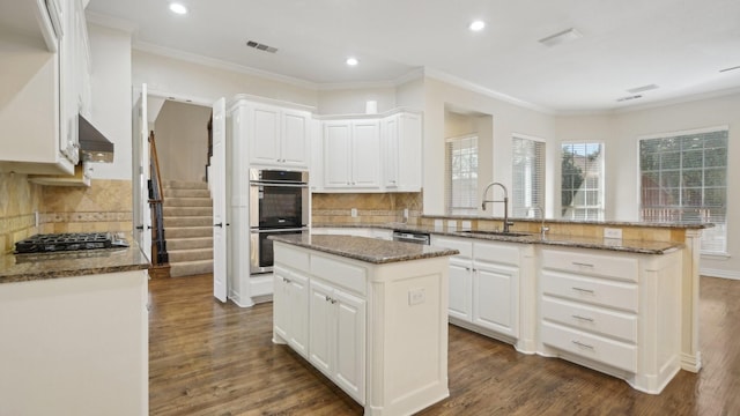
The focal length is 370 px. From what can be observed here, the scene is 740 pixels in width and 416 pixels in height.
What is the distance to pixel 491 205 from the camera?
5.99m

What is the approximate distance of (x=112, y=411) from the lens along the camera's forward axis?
161 cm

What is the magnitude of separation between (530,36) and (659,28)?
125cm

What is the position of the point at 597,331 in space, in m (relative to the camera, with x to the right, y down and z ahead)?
(1.57, 0.85, 2.54)

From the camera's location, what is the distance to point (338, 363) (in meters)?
2.22

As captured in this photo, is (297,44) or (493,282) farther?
(297,44)

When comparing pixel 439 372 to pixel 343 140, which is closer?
pixel 439 372

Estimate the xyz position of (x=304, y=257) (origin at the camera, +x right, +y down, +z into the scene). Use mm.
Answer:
(-457, 344, 2568)

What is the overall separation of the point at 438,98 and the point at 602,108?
152 inches

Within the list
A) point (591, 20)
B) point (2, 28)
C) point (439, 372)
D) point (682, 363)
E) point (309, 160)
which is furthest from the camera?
point (309, 160)

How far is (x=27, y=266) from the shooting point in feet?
5.26

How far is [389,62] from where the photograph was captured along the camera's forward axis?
4707 mm

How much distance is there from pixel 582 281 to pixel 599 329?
34 centimetres

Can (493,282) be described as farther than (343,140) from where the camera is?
No

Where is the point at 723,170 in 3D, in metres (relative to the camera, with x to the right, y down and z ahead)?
(5.68, -0.60, 5.90)

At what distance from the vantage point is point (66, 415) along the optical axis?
1521 millimetres

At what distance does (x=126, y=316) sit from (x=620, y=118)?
8194 mm

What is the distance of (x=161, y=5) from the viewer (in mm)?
3357

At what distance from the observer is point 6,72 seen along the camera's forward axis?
1383mm

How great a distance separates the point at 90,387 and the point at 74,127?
4.19 ft

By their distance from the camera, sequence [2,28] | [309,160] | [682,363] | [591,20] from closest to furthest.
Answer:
[2,28] → [682,363] → [591,20] → [309,160]

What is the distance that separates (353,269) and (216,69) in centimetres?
378

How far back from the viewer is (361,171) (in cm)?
500
